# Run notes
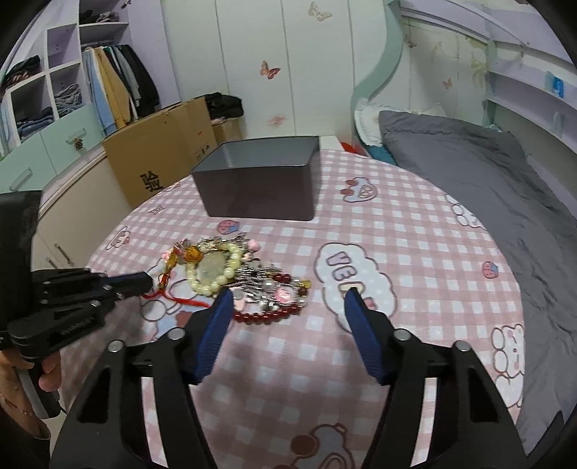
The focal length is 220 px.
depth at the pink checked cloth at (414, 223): 0.22 m
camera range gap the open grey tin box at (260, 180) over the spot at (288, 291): 0.05 m
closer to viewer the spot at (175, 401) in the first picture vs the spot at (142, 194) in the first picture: the spot at (175, 401) in the first picture
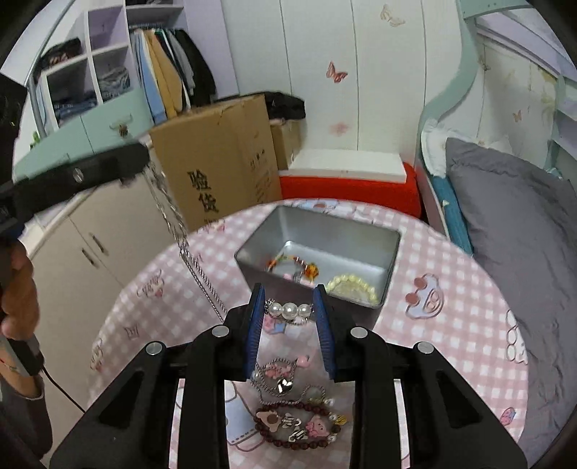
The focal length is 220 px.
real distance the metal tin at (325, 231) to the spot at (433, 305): 0.15 m
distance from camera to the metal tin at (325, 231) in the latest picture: 0.25 m
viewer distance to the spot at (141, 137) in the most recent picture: 0.83 m
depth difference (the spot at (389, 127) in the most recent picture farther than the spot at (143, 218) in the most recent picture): 0.25 m
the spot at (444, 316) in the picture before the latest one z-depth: 0.14 m
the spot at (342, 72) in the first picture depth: 1.06 m
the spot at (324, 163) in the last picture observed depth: 1.17 m
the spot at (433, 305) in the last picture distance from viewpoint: 0.20 m
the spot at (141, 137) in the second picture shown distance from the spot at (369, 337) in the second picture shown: 1.17 m
